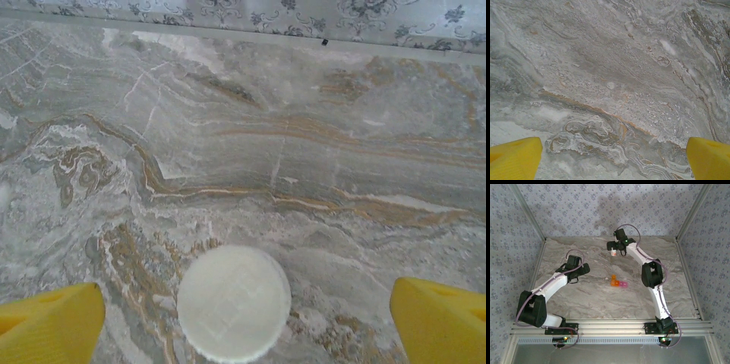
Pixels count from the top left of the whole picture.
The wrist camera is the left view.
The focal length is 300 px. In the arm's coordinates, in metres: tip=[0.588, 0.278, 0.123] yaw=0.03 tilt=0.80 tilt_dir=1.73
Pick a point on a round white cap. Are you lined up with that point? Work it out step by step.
Round white cap: at (234, 302)
Spot straight below the gripper: (252, 293)
Offset right in the picture ≈ -0.006 m
Offset up in the picture ≈ -0.003 m
Picture right, in the arm's axes = (cos(yaw), sin(yaw)) = (cos(0.03), sin(0.03)) = (1.000, 0.030)
Picture up, in the arm's axes = (-sin(yaw), cos(yaw)) = (-0.030, 1.000)
Move = offset right × picture right + offset up × picture up = -0.006 × (1.000, 0.030) + (-0.003) × (-0.030, 1.000) = (-0.006, -0.003) m
Goal = tip + move = (0.588, 0.278) + (-0.006, -0.003) = (0.582, 0.275) m
Distance to move = √((-0.006)² + (-0.003)²) = 0.007 m
Lined up (within 0.02 m)? 0.007 < 0.02, so yes
